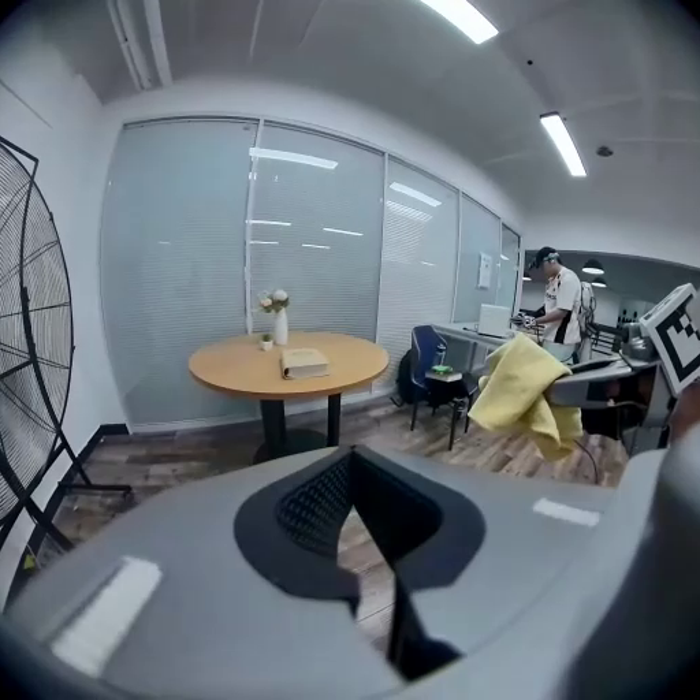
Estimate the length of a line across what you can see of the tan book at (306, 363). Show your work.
Actual span ≈ 15.7 cm
Edge pixels: (282, 363), (327, 363)
Span in the image = 327 − 282 = 45 px
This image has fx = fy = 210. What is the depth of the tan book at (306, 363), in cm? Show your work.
Distance = focal length × actual span ÷ span in the image = 210 × 15.7 ÷ 45 = 73.3 cm
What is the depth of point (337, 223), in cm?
146.3
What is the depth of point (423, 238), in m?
1.876
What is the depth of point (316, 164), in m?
1.256
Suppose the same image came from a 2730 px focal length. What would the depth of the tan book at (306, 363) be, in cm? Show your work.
Distance = focal length × actual span ÷ span in the image = 2730 × 15.7 ÷ 45 = 952.5 cm
